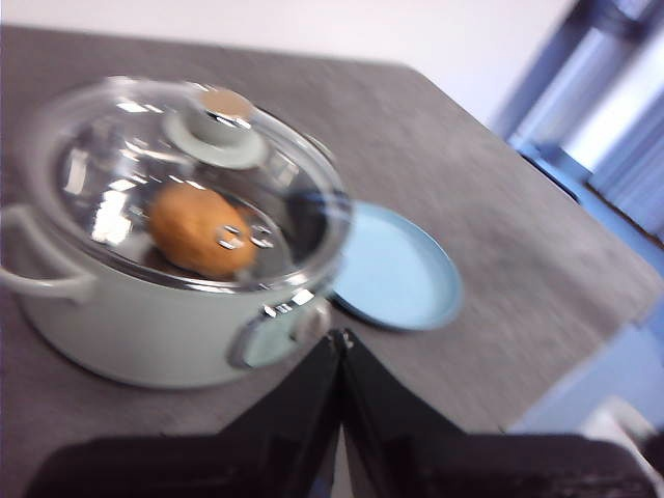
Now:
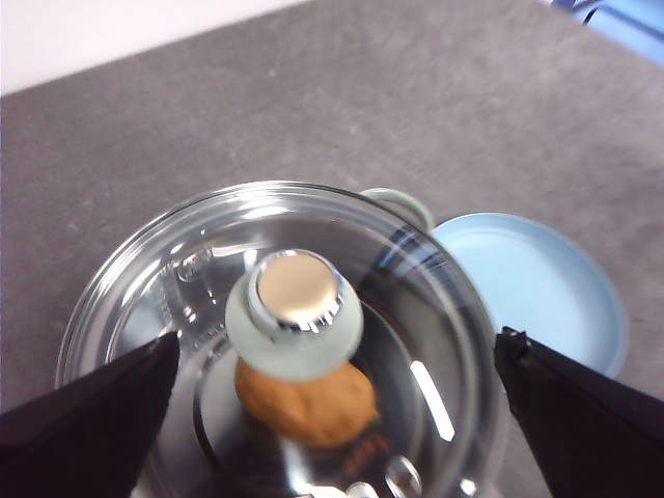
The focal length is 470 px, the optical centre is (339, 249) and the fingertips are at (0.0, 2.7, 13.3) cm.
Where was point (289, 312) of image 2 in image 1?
[213, 109]
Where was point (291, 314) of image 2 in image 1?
[214, 110]
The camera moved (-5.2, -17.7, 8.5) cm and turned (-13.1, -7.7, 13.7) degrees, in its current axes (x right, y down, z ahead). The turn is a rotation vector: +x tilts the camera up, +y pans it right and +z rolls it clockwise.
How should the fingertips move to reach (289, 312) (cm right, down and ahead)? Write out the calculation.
Same point in image 1: (213, 109)
Lens distortion: small
With the camera's turn undone = (213, 109) rotated by (13.1, 7.7, -13.7) degrees = (226, 19)
Parallax in y = 19 - 312 = -293 px
Pixels from centre = 19 - 249 = -230 px
Depth = (focal length * move down - pixels from centre * move ahead) / parallax = (470 * (-17.7) - (-230) * 8.5) / (-293) = (-8319 - (-1955)) / (-293) = -6364 / (-293) = 21.7 cm
Right of the camera = (x - centre x) * depth / focal length = (289 - 339) * 21.7 / 470 = -2.3 cm
Down from the camera = (y - centre y) * depth / focal length = (312 - 249) * 21.7 / 470 = 2.9 cm
Offset = (right, down, depth) - fingertips = (-2.3, 2.9, 21.7) - (0.0, 2.7, 13.3) = (-2.3, 0.2, 8.4) cm
Is that point where the fingertips would close? no
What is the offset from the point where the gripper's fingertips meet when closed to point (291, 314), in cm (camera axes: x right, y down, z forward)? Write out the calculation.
Same point in image 1: (214, 110)
Lens distortion: small
With the camera's turn undone = (214, 110) rotated by (13.1, 7.7, -13.7) degrees = (227, 20)
Parallax in y = 20 - 314 = -294 px
Pixels from centre = 20 - 249 = -229 px
Depth = (focal length * move down - pixels from centre * move ahead) / parallax = (470 * (-17.7) - (-229) * 8.5) / (-294) = (-8319 - (-1946.5)) / (-294) = -6372.5 / (-294) = 21.7 cm
Right of the camera = (x - centre x) * depth / focal length = (291 - 339) * 21.7 / 470 = -2.2 cm
Down from the camera = (y - centre y) * depth / focal length = (314 - 249) * 21.7 / 470 = 3.0 cm
Offset = (right, down, depth) - fingertips = (-2.2, 3.0, 21.7) - (0.0, 2.7, 13.3) = (-2.2, 0.3, 8.4) cm
Is that point where the fingertips would close? no
